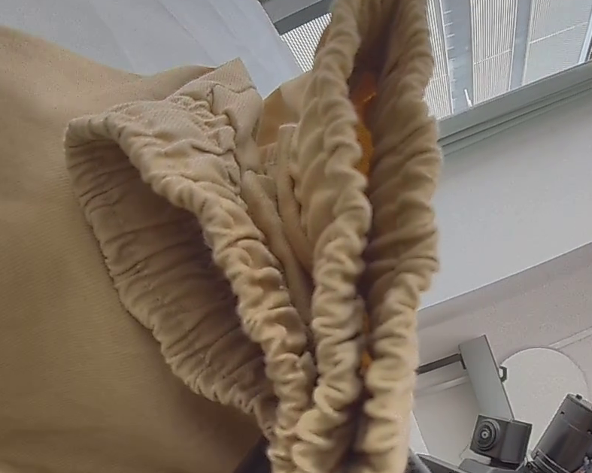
Looking through the camera, the spot at (144, 5) is about 37 cm away.
Weighing the spot at (499, 31) against the spot at (520, 282) for camera distance, the nearer is the spot at (499, 31).
From the viewpoint of this photo, the spot at (5, 2) is 19 cm away.
Looking through the camera, the spot at (489, 68) is about 167 cm away.
Measured from the camera, the spot at (587, 1) is 139 cm away.
The distance from the camera to the spot at (430, 432) comes out to 228 cm.
As the crow flies, the spot at (5, 2) to the spot at (489, 68) is 199 cm.
